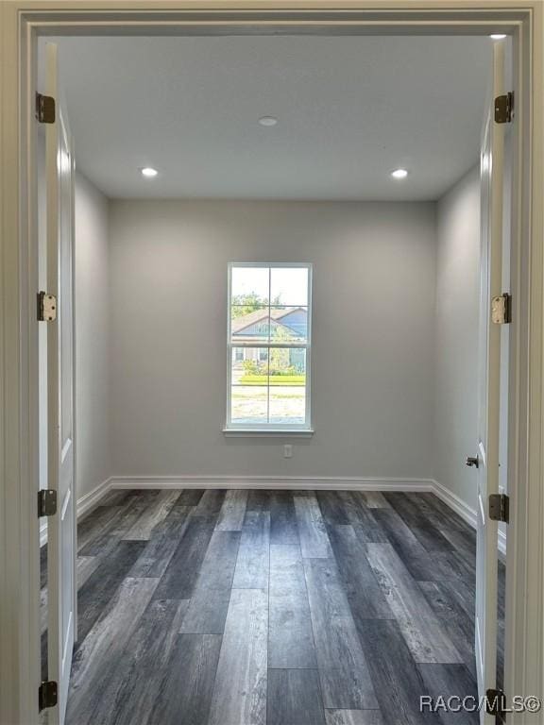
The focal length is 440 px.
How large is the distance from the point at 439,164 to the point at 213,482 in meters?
3.51

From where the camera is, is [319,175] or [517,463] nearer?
[517,463]

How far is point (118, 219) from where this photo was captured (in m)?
4.41

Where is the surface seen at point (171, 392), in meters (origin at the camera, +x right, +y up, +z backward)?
(-1.02, -0.30, -4.46)

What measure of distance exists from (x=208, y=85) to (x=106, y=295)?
8.14 feet

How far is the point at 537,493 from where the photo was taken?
1111 millimetres

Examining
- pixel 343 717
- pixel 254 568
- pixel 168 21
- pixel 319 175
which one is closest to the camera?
pixel 168 21

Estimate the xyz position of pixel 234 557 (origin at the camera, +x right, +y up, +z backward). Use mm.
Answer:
(-250, -1307, -2959)

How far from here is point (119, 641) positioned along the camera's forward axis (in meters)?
2.05

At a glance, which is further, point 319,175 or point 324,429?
point 324,429

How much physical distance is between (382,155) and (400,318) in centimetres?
166

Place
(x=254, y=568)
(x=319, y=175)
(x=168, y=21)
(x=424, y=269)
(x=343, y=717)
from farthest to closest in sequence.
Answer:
(x=424, y=269) > (x=319, y=175) > (x=254, y=568) > (x=343, y=717) > (x=168, y=21)

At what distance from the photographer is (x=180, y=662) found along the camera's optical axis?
75.5 inches

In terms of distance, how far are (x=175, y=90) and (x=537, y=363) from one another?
2360mm

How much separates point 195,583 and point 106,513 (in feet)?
5.08

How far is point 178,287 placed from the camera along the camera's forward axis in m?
4.44

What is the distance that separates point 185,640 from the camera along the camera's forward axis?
2066 millimetres

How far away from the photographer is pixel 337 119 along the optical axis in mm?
2766

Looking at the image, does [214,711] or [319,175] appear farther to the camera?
[319,175]

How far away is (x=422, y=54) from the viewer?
2.14 meters

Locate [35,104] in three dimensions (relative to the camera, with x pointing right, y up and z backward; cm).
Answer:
(-64, 70, -120)

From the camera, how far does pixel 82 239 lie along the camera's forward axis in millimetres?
3760

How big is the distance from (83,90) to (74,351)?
1.59 metres
